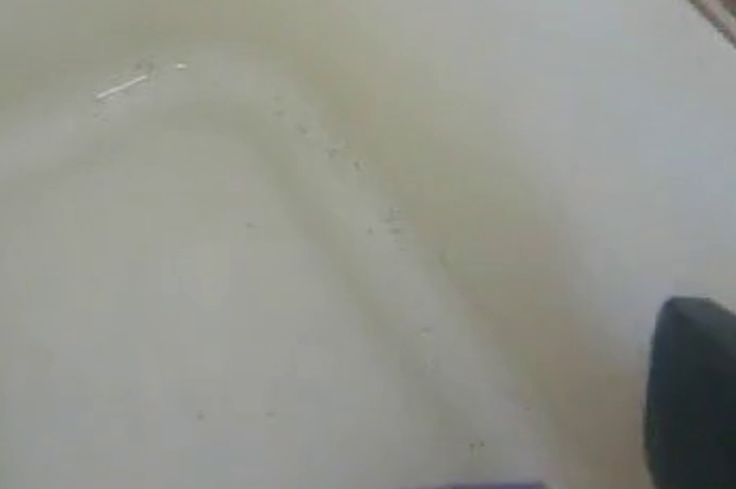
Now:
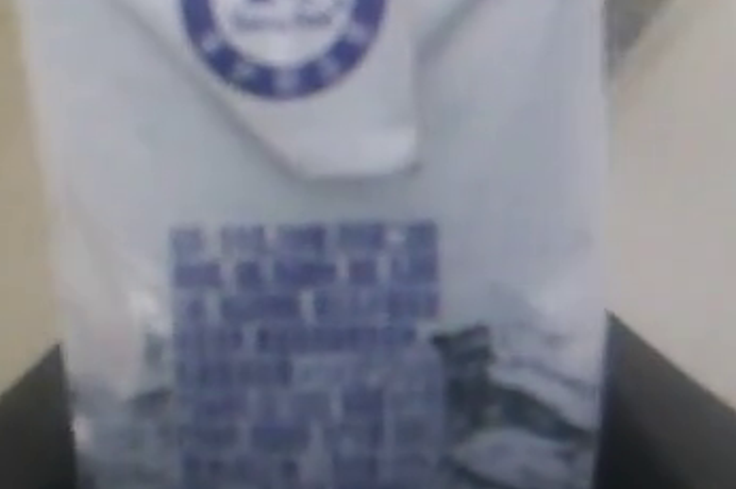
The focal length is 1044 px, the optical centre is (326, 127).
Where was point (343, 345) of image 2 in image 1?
moved
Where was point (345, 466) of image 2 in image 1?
moved
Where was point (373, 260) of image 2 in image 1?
moved
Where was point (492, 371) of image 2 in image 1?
moved
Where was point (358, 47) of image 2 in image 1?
moved
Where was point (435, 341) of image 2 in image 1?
moved
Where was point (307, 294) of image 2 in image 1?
moved
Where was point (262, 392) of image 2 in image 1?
moved
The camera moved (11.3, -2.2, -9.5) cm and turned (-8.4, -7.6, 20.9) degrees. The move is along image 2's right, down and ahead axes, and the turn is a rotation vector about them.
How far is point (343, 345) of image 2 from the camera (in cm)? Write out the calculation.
Same point in image 1: it moved, so can't triangulate
Depth ≈ 7.5 cm
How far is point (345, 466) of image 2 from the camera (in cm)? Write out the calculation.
Same point in image 1: it moved, so can't triangulate
Depth ≈ 7.6 cm
